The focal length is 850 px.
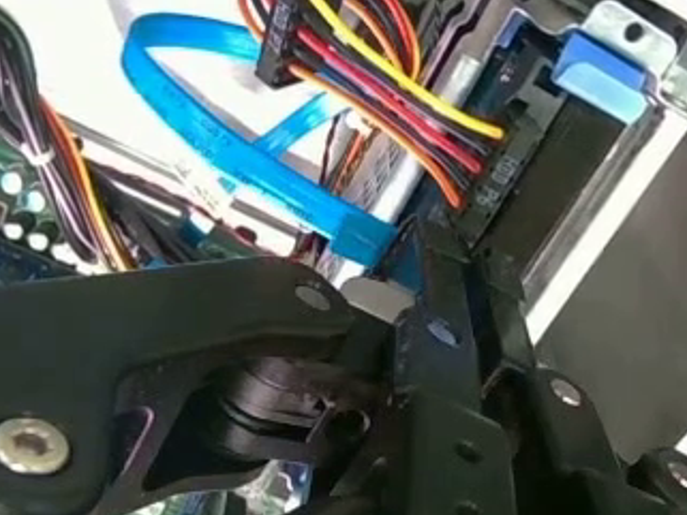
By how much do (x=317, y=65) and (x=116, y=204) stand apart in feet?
0.393

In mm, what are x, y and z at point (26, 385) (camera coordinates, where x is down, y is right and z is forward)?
(11, -28, 75)

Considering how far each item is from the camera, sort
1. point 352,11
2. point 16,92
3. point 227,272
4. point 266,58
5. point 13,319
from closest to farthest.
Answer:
point 13,319 < point 227,272 < point 266,58 < point 352,11 < point 16,92

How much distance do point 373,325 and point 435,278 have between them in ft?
0.059

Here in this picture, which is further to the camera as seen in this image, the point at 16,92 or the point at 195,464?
the point at 16,92

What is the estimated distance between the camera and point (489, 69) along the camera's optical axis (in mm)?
164

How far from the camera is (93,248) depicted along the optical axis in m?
0.277

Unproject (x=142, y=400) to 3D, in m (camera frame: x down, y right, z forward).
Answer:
(0.015, -0.020, 0.087)

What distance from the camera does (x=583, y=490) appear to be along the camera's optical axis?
0.095 m

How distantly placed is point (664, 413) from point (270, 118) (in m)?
0.177

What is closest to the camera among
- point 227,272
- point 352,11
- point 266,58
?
point 227,272

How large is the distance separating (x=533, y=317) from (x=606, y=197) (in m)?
0.029

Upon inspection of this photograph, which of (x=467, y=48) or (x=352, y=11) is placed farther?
(x=352, y=11)

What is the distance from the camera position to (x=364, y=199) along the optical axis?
20.5 cm

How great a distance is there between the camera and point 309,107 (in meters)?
0.247

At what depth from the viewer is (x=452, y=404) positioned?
0.096 meters

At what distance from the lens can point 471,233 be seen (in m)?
0.163

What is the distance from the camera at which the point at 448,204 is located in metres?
0.167

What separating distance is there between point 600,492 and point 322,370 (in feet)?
0.123

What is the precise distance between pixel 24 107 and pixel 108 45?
7.8 centimetres

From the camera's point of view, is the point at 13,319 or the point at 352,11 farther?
the point at 352,11

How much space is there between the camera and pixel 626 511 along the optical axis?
0.092 metres

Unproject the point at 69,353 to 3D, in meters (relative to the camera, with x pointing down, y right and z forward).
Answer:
(0.009, -0.026, 0.081)
